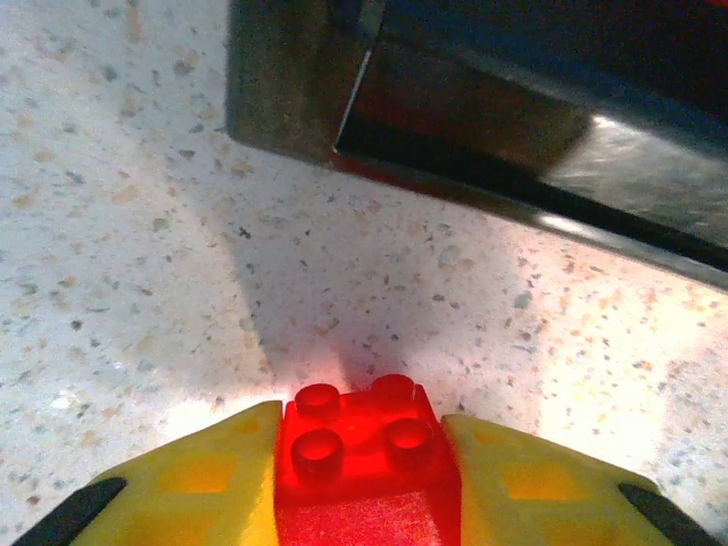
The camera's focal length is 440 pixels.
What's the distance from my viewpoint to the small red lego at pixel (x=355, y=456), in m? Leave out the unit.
0.080
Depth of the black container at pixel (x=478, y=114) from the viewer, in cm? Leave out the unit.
5.7
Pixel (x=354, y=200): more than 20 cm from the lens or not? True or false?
false
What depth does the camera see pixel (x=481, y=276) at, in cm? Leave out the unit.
10.8
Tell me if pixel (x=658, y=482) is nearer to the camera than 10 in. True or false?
true
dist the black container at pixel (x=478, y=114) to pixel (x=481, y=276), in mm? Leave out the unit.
57
